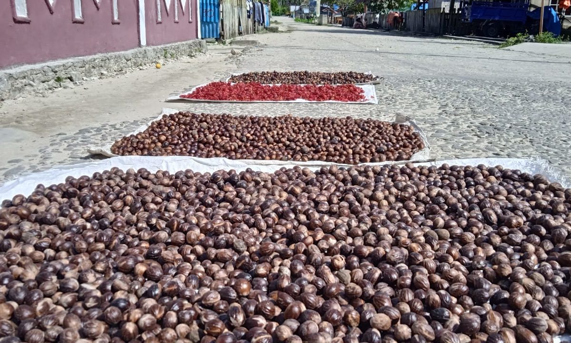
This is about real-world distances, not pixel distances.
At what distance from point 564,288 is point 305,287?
146cm

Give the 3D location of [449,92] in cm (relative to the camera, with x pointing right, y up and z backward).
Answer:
(343, 166, -883)

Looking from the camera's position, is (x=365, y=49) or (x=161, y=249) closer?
(x=161, y=249)

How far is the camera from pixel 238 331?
6.63ft

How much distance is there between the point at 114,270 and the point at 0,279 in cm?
60

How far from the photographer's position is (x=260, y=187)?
12.0 feet

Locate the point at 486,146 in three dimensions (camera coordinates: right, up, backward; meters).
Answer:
(2.53, 0.32, -5.32)

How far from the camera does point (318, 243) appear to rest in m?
2.79

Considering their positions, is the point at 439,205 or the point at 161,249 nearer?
the point at 161,249

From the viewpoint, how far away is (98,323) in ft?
6.70

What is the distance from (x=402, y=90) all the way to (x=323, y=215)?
6.62 metres

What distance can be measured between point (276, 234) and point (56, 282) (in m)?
1.35

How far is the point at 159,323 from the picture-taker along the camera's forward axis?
6.93ft

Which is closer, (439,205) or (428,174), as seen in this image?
(439,205)

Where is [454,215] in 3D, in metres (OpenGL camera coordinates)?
(1.32, -0.34, -3.31)

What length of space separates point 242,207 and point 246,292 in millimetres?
1048

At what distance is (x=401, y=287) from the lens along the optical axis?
7.83ft

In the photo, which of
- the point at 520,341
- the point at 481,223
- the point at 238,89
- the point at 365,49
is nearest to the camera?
the point at 520,341

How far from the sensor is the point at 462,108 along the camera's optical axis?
7.39 meters

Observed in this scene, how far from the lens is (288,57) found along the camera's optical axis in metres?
15.4

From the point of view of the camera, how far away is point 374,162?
175 inches

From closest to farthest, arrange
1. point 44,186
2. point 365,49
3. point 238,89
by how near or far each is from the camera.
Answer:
1. point 44,186
2. point 238,89
3. point 365,49

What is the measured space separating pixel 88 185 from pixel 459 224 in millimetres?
3020
